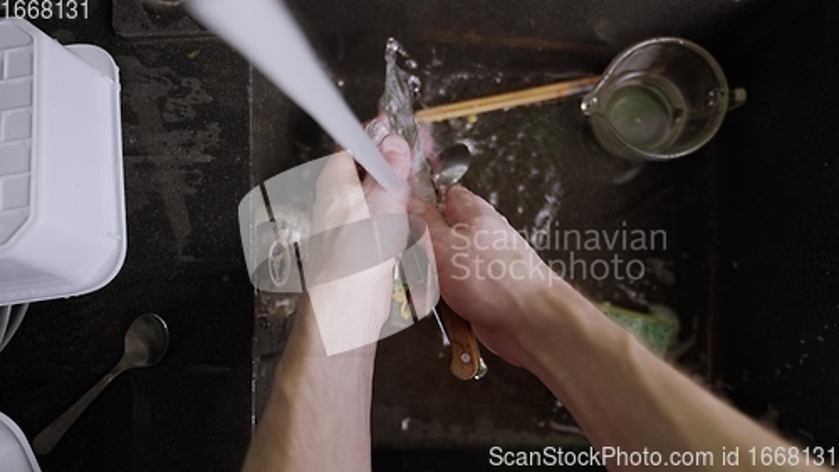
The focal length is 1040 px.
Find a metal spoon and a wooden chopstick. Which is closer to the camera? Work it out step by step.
Metal spoon: pixel (133, 356), depth: about 70.6 cm
Wooden chopstick: pixel (507, 99), depth: about 83.3 cm
Comparison: 70.6 < 83.3
Closer to the camera: metal spoon
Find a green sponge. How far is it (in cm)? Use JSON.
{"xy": [643, 326], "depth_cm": 82.8}
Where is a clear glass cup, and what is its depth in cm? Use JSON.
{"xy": [660, 101], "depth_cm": 83.6}
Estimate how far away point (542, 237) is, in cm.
83.7
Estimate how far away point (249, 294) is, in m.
0.709
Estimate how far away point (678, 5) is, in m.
0.794
